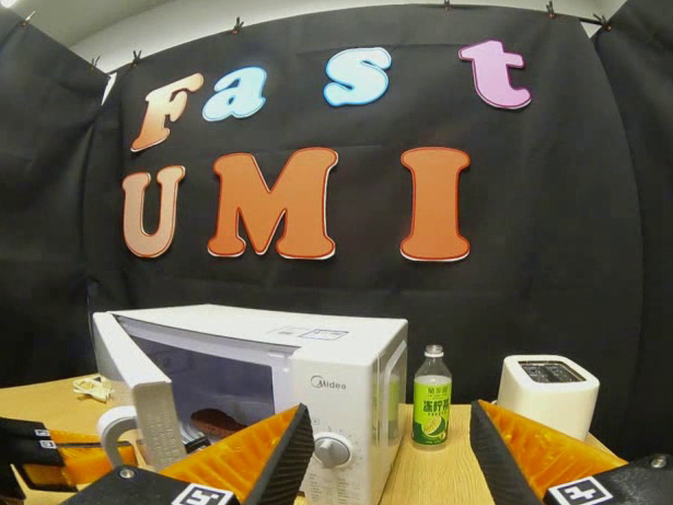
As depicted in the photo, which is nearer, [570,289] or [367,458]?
[367,458]

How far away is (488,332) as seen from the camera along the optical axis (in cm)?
70.1

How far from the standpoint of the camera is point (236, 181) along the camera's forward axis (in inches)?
35.00

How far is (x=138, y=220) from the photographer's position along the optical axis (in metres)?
0.964

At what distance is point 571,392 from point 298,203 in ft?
2.367

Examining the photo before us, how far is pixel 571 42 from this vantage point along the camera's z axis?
2.273 ft

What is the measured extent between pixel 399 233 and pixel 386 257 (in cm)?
6.8

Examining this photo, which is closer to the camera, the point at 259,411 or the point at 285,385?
the point at 285,385

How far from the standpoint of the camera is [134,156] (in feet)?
3.309

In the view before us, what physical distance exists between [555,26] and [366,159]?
83.3cm

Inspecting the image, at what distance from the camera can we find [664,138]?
502mm

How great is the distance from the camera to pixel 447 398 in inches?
18.86

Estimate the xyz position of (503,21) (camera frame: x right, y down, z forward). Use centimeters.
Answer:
(49.1, -83.5, 76.4)

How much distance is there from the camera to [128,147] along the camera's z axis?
1.025 meters

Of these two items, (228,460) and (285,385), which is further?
(285,385)

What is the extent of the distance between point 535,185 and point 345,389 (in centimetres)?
68.4

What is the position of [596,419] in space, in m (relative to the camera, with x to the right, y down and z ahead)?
(0.605, 0.464, 0.564)
